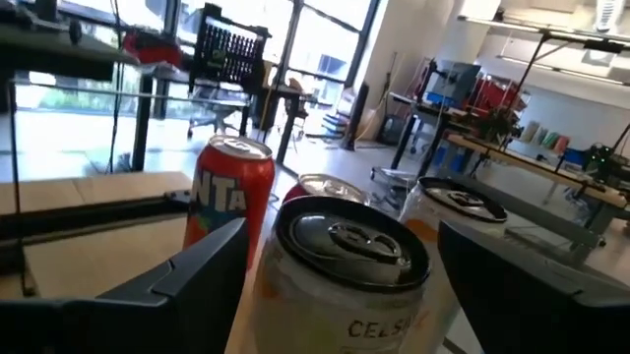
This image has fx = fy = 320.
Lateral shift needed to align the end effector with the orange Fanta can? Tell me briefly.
Looks like 0.083 meters to the left.
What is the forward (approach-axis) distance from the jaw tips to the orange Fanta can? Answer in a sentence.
I'd say 0.134 meters.
